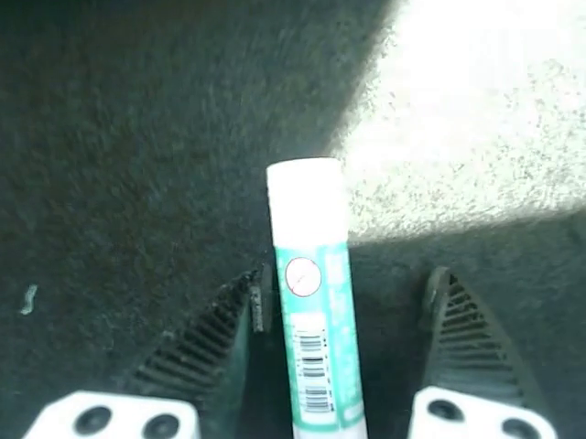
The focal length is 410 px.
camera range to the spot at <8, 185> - 5.6 inches
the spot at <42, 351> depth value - 5.6 inches
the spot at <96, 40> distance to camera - 5.6 inches
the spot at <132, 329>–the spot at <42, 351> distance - 1.3 inches
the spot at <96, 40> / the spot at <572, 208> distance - 6.7 inches
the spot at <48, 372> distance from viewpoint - 5.6 inches
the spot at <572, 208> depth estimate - 5.3 inches
